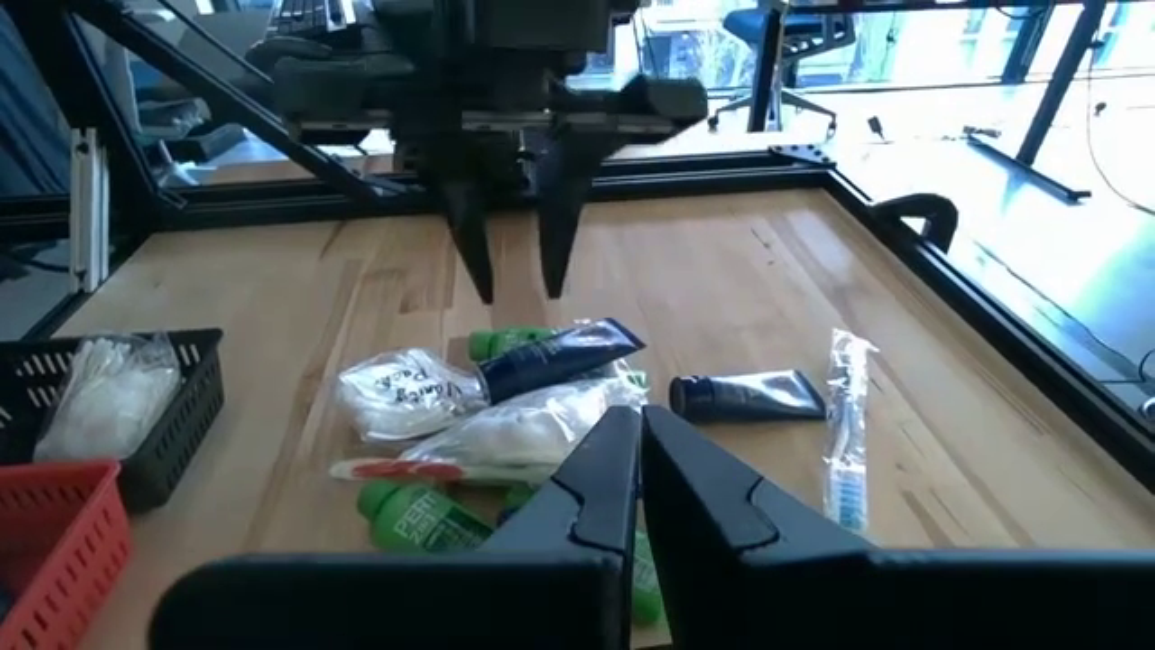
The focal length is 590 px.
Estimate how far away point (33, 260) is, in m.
0.550
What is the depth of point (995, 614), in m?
0.034
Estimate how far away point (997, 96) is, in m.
3.418
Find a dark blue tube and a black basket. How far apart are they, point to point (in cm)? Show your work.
Dark blue tube: at (544, 363), depth ≈ 34.9 cm
Black basket: at (33, 362), depth ≈ 37.0 cm
Gap across the image ≈ 33.0 cm
Depth gap = 37.0 − 34.9 = 2.1 cm
Distance = √(gap across the image² + depth gap²) = √(33.0² + 2.1²) = 33.1 cm
